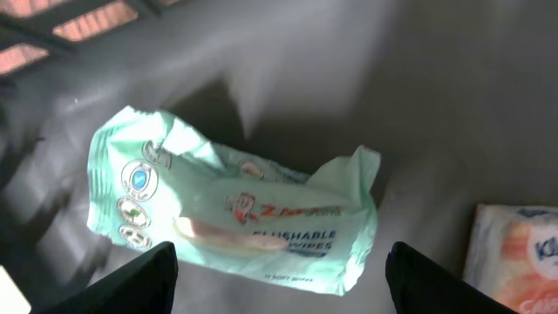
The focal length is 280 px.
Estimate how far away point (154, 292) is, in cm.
8.1
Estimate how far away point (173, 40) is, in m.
0.119
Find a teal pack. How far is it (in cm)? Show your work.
Pixel: (270, 223)
Edge pixels: (89, 175), (375, 226)
Size in pixels = √((375 - 89)² + (226 - 175)²) = 291 px
True size ≈ 11.2 cm
Depth = focal length · true size / size in pixels = 280 · 11.2 / 291 = 10.8 cm
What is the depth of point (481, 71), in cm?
13.0
